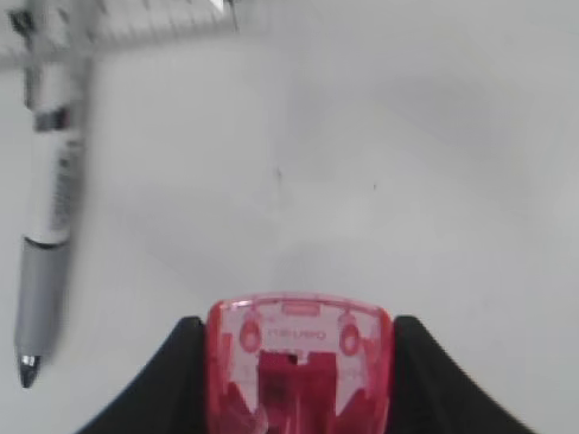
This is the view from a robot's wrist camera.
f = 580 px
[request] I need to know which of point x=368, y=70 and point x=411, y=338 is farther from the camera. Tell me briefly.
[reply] As for point x=368, y=70 and point x=411, y=338, the farther away is point x=368, y=70.
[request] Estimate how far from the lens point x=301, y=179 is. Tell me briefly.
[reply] The depth of point x=301, y=179 is 17.0 cm.
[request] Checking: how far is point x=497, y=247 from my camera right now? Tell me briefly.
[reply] The depth of point x=497, y=247 is 18.1 cm.
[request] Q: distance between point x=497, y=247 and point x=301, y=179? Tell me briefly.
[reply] The 3D distance between point x=497, y=247 and point x=301, y=179 comes to 6.5 cm.
